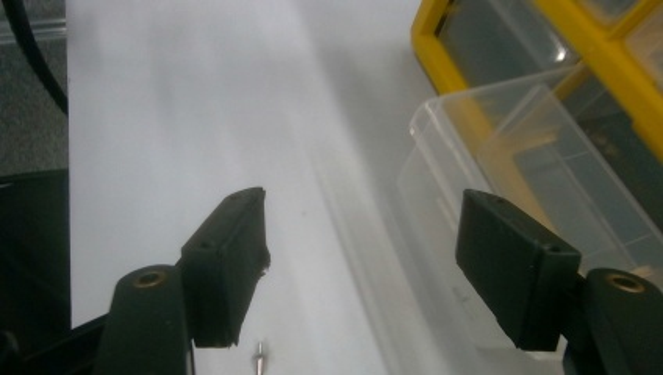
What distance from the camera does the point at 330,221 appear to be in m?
0.24

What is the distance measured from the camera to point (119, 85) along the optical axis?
26.2 centimetres

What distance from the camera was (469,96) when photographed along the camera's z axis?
0.17m

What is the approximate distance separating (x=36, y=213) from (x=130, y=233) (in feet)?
0.53

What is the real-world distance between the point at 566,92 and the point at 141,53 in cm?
30.9

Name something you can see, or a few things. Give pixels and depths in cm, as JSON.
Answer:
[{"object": "screw", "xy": [258, 358], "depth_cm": 19.2}]

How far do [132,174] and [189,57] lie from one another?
0.378 ft

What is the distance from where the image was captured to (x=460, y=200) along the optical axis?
0.15 meters

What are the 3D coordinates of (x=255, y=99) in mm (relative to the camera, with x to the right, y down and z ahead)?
(-61, -71, 274)

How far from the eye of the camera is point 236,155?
0.817 feet

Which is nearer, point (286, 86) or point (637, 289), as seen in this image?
point (637, 289)

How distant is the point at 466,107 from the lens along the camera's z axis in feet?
0.57

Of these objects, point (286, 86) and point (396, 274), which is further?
point (286, 86)

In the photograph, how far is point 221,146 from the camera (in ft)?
0.82

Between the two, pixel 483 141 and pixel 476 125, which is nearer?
pixel 476 125

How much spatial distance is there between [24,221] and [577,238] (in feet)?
1.34

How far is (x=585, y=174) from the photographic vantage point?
170mm

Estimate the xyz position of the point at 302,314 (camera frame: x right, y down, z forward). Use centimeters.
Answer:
(-1.7, 7.8, 20.7)
